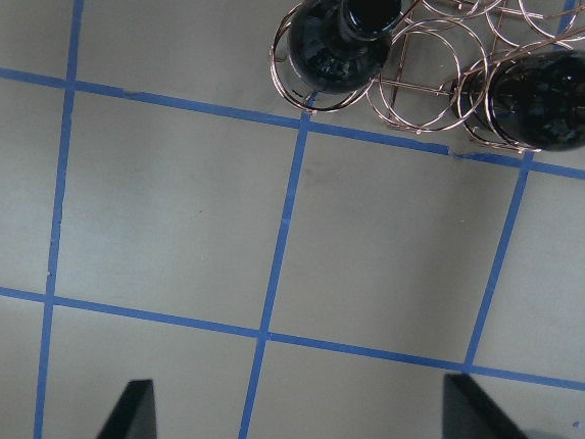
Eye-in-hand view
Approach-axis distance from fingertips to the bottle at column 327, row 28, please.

Counting only the direction the gripper points, the bottle at column 327, row 28 is ahead of the jaw tips by 14.9 cm.

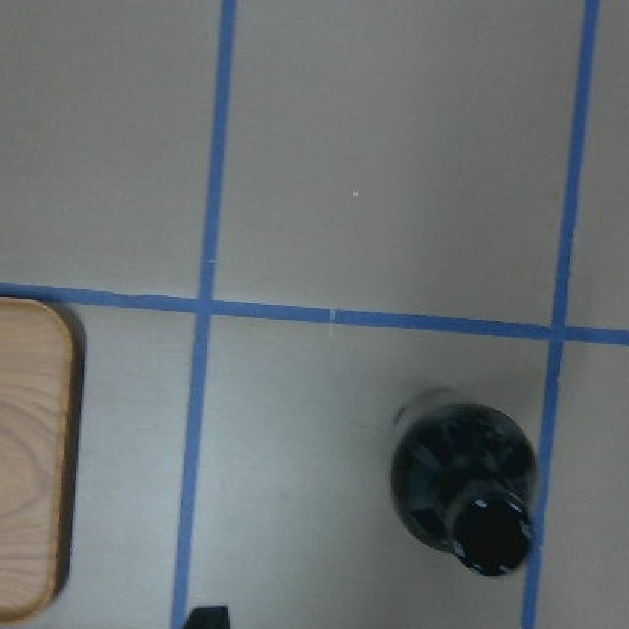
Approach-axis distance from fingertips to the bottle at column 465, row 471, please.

Counting only the direction the gripper points, the bottle at column 465, row 471 is ahead of the jaw tips by 14.3 cm.

